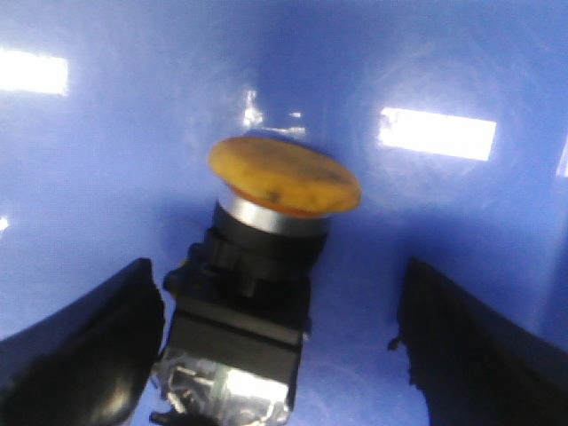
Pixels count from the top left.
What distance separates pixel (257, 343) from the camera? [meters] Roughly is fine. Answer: around 0.10 m
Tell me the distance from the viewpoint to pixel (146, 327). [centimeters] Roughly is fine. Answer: around 10 cm
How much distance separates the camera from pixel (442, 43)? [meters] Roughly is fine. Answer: around 0.11 m
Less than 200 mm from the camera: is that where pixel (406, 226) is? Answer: yes
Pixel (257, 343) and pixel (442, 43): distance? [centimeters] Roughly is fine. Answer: around 8 cm
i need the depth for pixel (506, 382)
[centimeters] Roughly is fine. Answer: around 7 cm
